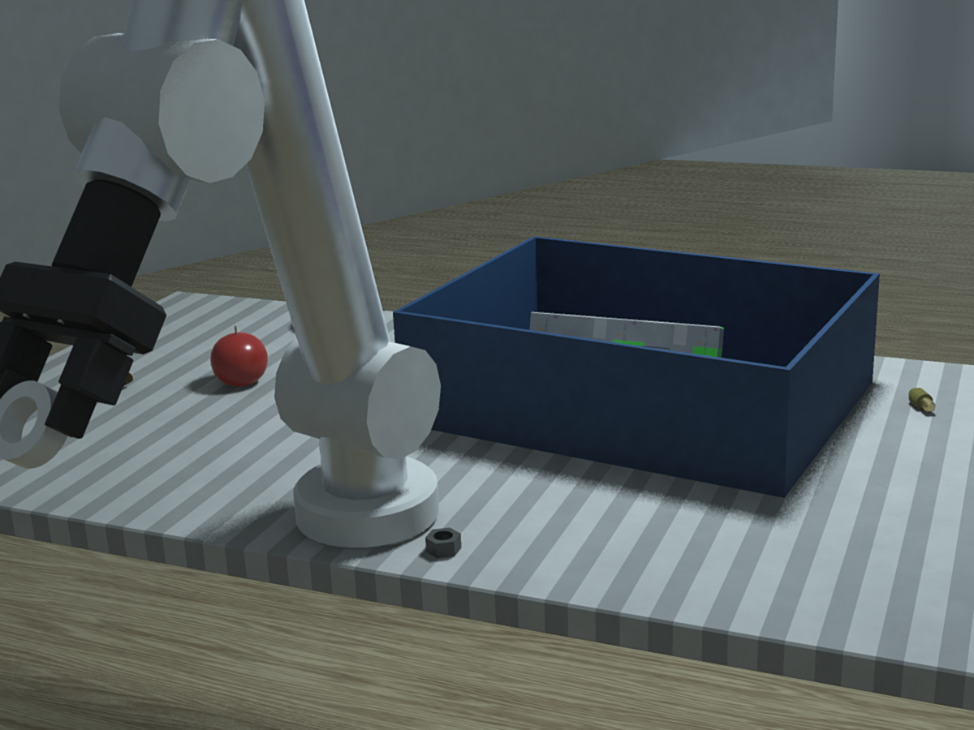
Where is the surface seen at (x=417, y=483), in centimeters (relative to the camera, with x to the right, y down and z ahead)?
(-6.0, 10.1, 114.6)

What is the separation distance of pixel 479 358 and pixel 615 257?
29.6 cm

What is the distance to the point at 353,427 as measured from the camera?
1.073m

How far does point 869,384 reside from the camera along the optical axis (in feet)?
4.592

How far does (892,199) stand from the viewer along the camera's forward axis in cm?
509.8

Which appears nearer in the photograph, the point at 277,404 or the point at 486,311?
the point at 277,404

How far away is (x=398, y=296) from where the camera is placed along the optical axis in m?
4.202

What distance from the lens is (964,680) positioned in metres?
0.914

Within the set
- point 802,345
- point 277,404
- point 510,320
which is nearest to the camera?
point 277,404

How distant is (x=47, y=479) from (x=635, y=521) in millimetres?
558

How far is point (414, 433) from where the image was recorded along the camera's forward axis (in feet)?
3.650

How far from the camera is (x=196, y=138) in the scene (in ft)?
2.908

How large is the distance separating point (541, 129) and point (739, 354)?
4.104 metres

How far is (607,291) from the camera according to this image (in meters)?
1.526

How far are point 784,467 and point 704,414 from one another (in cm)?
8.3

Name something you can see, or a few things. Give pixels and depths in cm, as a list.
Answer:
- nut [443, 543]: 108.8 cm

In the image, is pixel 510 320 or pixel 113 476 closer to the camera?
pixel 113 476

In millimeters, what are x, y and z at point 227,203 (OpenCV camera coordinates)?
(-908, -564, 4677)
